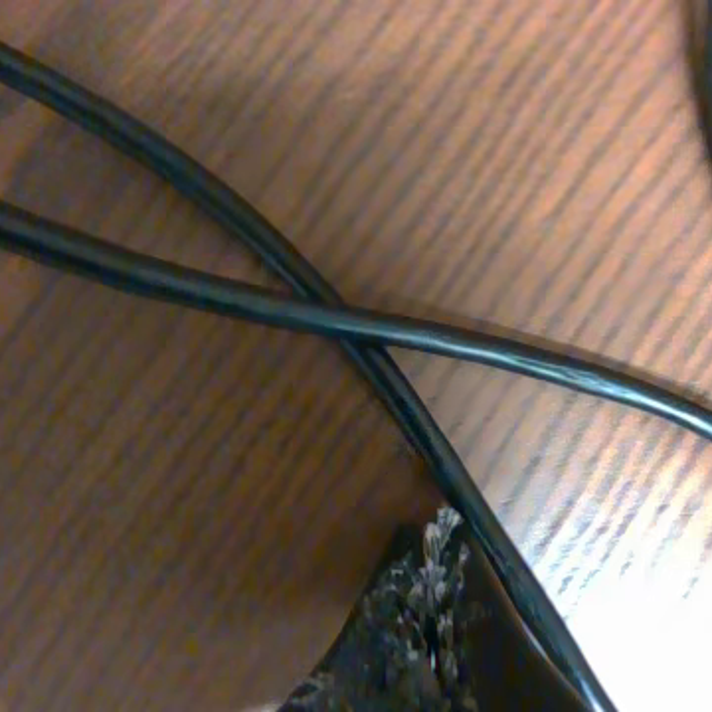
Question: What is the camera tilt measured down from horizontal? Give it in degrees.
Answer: 88

